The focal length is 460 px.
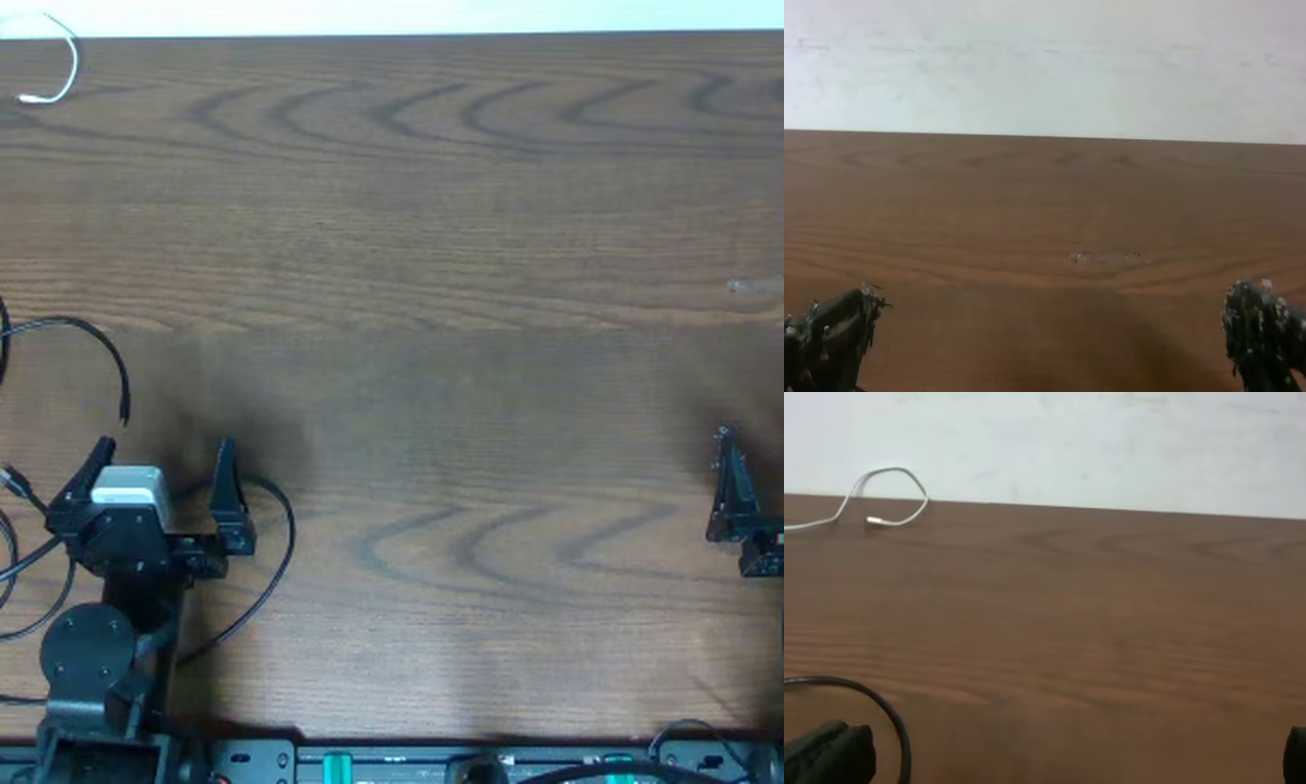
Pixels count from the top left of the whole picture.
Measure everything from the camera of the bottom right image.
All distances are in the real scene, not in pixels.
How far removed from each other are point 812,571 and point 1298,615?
47.1 cm

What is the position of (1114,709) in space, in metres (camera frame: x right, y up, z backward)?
(0.049, -0.085, -0.320)

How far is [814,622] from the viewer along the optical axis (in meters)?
0.401

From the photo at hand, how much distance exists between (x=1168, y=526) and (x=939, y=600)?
30.6cm

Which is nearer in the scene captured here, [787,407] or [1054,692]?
[1054,692]

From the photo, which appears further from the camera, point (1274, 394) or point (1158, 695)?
point (1274, 394)

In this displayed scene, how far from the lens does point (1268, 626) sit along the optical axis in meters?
0.403

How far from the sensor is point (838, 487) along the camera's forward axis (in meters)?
0.625

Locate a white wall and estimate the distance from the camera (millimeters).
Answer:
(1194, 415), 541 millimeters

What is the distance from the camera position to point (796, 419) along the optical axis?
1.906 ft

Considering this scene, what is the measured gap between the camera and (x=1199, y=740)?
0.296 m

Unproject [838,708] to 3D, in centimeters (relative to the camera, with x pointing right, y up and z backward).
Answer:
(-13.8, -8.1, -32.1)

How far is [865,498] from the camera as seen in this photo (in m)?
0.622

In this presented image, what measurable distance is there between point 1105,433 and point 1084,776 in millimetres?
418

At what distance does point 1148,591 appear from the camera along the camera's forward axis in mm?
448

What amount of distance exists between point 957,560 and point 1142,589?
0.637 feet

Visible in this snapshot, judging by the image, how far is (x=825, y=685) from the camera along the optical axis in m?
0.338

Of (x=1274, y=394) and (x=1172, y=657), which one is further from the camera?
(x=1274, y=394)
